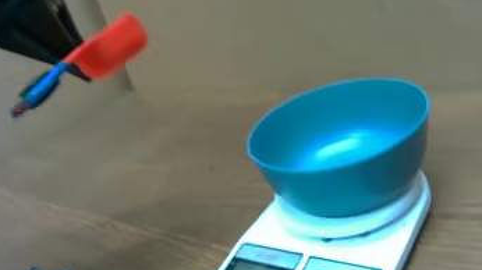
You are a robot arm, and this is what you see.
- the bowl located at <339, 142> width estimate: 15.6cm
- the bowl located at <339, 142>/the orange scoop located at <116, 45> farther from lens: the bowl
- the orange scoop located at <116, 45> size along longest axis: 5.7cm
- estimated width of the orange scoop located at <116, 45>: 2.8cm
